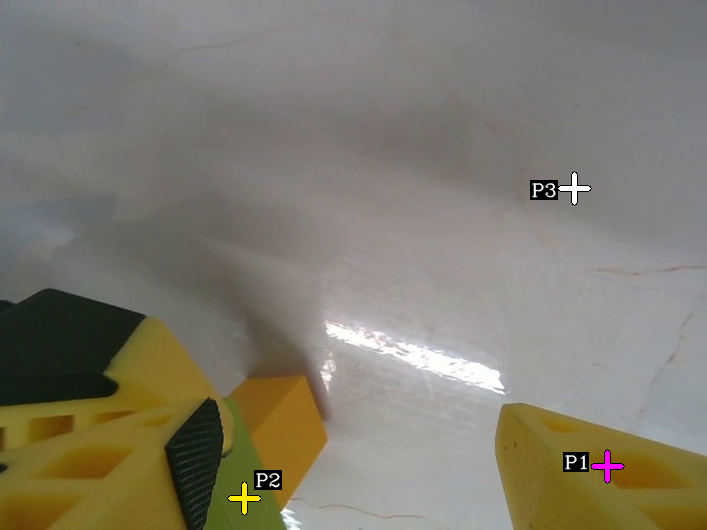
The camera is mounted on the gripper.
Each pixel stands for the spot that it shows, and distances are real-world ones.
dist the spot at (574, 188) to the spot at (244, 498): 14.6 cm
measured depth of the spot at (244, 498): 12.9 cm
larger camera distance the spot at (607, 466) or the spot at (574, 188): the spot at (574, 188)
